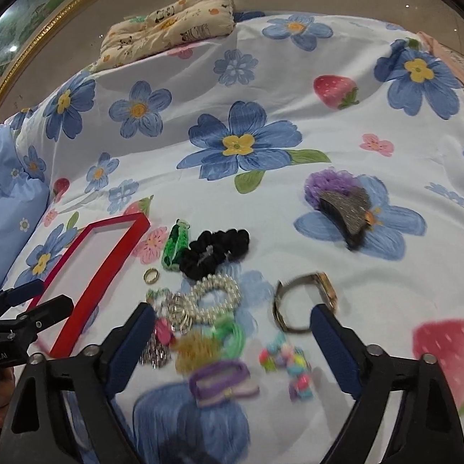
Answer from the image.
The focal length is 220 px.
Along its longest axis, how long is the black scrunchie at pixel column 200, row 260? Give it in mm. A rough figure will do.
91 mm

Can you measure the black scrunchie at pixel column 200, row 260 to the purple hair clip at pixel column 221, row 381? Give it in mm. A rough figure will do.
145 mm

